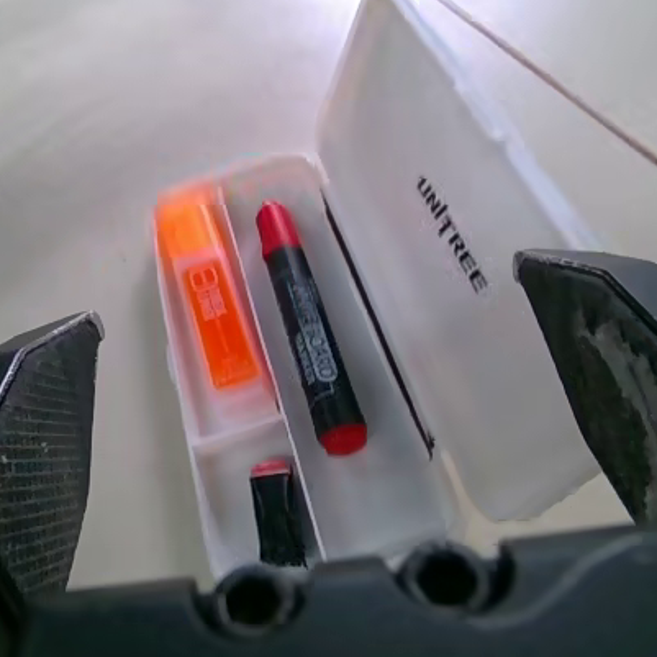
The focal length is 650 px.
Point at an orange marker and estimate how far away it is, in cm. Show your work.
Pixel: (190, 241)
Edges: (186, 312), (236, 296)
Size in pixels = √((236 − 186)² + (312 − 296)²) = 52 px
Actual size ≈ 2.2 cm
Distance from the camera = focal length × actual size / size in pixels = 650 × 2.2 / 52 = 27.5 cm
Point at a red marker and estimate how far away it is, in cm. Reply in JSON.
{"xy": [339, 426], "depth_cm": 23.2}
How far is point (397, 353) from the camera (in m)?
0.240
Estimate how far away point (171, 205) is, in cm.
30.4
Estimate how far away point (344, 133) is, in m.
0.275
